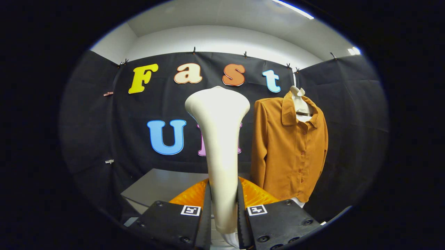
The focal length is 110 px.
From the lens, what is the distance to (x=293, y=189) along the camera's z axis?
1.226 feet

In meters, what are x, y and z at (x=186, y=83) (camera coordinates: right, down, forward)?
(-0.301, -0.420, 0.800)

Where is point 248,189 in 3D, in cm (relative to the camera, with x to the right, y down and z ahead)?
(2.5, 7.2, 10.3)

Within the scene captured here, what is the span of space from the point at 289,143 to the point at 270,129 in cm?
10.6

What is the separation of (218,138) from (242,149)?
0.805m

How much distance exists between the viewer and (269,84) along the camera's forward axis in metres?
0.961

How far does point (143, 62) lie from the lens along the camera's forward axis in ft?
2.185

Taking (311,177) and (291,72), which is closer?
(311,177)

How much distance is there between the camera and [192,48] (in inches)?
31.04

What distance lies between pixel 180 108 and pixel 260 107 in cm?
62.3

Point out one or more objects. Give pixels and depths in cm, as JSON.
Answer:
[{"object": "hanging shirt", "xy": [288, 152], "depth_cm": 38.3}]

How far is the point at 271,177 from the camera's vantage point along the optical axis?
36.3cm

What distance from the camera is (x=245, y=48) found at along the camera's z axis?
36.02 inches

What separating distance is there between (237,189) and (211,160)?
0.156ft

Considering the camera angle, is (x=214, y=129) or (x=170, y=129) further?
(x=170, y=129)

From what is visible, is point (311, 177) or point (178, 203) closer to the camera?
point (178, 203)

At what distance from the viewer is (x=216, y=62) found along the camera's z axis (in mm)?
839

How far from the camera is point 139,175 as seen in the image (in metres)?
0.724
